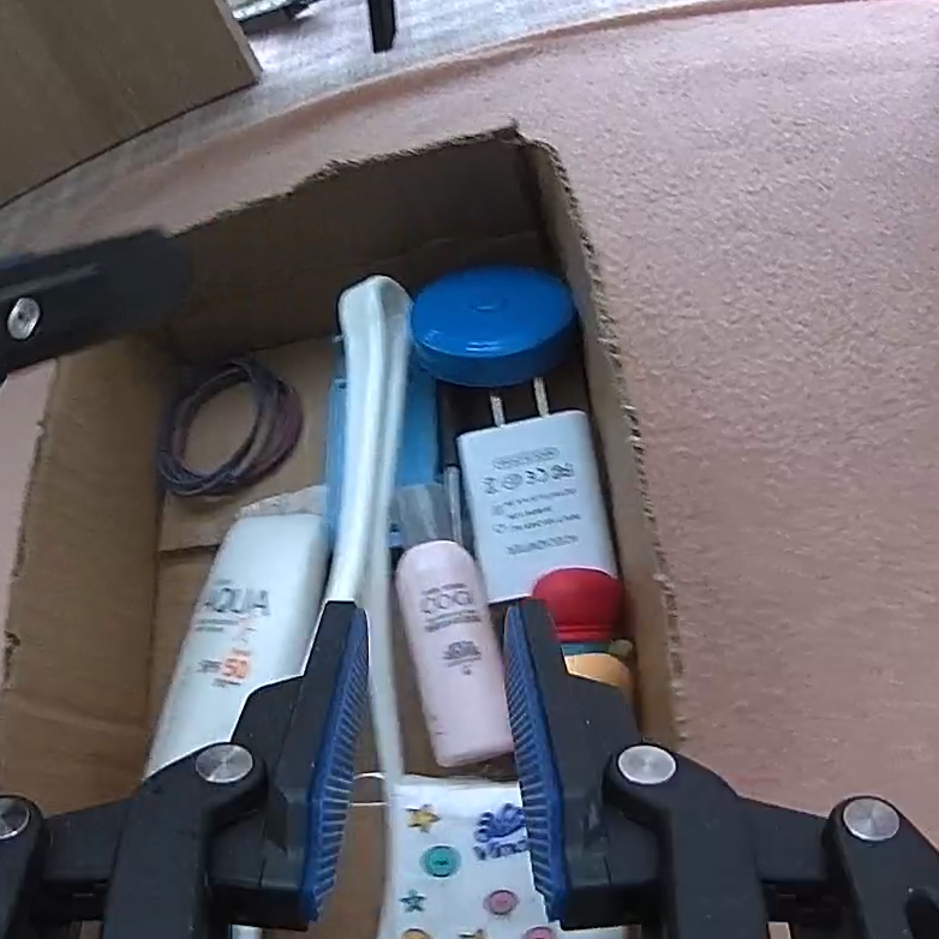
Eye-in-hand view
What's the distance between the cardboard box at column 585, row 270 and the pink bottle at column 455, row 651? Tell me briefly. ~96 mm
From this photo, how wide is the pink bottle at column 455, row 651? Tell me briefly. Something like 21 mm.
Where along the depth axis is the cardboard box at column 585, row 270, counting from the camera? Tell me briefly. 176 mm from the camera.
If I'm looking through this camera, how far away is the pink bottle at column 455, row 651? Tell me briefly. Roughly 167 mm from the viewpoint.
